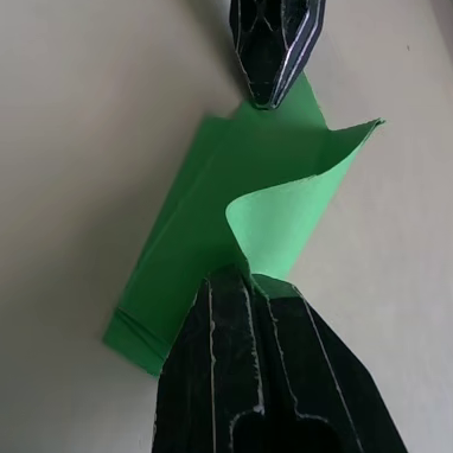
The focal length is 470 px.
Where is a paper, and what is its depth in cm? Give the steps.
Pixel: (256, 202)
Opposite edges: (171, 190), (293, 264)
Span in the image = √((293 − 171)² + (264 − 190)²) = 143 px
Actual span ≈ 3.8 cm
Depth = focal length × actual span / span in the image = 470 × 3.8 / 143 = 12.5 cm
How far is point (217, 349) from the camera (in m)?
0.068
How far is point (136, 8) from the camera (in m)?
0.131
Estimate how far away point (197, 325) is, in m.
0.077
